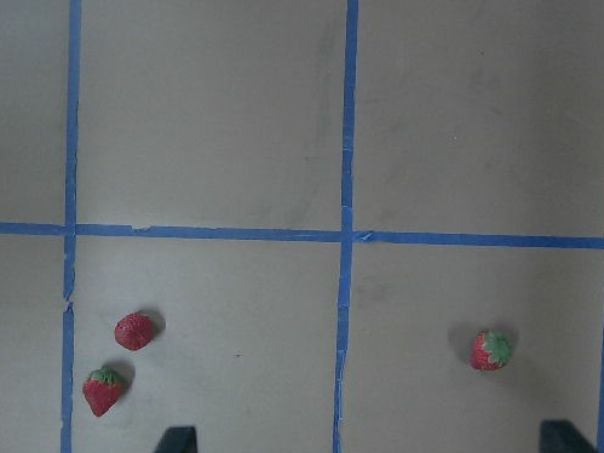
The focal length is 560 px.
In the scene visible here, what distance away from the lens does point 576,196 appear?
0.492 meters

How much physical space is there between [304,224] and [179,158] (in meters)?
0.125

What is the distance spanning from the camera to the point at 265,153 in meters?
0.500

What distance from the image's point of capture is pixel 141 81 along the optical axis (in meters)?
0.502

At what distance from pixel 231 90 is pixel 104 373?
269mm

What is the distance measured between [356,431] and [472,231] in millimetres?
207

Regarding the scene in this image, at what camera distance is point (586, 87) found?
1.607 feet

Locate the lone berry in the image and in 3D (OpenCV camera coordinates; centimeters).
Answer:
[490,350], at (16.0, 10.5, 46.9)

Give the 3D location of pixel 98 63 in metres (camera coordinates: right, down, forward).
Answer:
(-0.179, -0.143, 0.503)

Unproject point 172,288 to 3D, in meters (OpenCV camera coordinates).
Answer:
(-0.115, 0.056, 0.505)

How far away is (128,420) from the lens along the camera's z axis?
508 millimetres

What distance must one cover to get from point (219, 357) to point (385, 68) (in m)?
0.296

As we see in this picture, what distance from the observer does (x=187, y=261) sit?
504 millimetres

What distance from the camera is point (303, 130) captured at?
0.498 meters

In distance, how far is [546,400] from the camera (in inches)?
19.51
